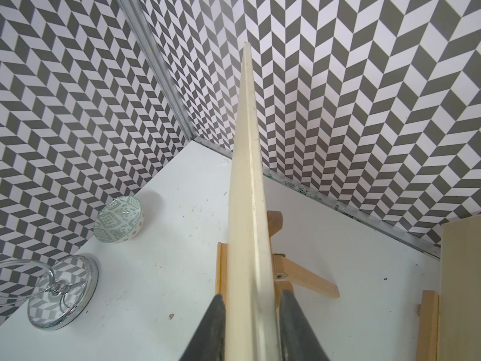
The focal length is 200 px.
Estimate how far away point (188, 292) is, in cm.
41.9
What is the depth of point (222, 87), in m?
0.444
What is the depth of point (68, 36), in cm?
38.5
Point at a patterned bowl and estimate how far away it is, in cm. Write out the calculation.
Pixel: (120, 218)
Opposite edges: (118, 197), (118, 242)
Apparent size = 242 - 197 = 45 px
True size ~ 11.8 cm
Distance = focal length * true size / apparent size = 200 * 11.8 / 45 = 52.4 cm
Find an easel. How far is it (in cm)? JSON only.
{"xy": [290, 273], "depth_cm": 23.8}
